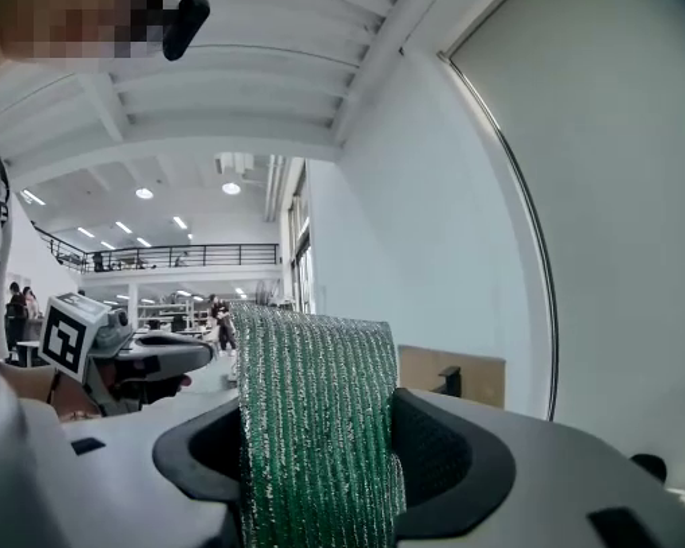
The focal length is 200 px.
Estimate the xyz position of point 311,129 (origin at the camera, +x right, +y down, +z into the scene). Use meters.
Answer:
(-0.268, -1.293, 1.613)

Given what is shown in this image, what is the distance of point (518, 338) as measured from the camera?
491mm

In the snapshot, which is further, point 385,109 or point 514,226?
point 385,109

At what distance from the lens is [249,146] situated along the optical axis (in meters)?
1.44

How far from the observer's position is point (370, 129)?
132.6 centimetres

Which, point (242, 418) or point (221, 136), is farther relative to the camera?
point (221, 136)

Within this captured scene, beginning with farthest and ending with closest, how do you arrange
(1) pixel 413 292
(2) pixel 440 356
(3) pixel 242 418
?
1. (1) pixel 413 292
2. (2) pixel 440 356
3. (3) pixel 242 418

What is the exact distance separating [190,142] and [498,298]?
215.8 cm

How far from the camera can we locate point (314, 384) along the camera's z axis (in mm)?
84

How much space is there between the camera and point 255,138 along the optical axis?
1.39 meters

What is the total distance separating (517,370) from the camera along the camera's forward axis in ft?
1.57

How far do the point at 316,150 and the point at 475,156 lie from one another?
4.570ft

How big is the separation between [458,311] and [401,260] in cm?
43.7

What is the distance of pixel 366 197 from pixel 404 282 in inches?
27.70

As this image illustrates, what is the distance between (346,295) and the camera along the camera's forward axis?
1.77 m

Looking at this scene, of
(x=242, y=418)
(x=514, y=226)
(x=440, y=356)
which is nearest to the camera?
(x=242, y=418)

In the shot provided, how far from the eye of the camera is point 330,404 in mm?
83

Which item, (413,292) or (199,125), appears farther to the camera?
(199,125)

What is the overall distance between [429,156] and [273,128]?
1338 mm

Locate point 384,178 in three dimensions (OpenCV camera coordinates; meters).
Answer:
(0.262, -0.601, 1.210)

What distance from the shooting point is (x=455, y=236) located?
0.76 m

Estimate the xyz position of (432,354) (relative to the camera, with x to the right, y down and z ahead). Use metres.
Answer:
(0.408, 0.360, 0.835)
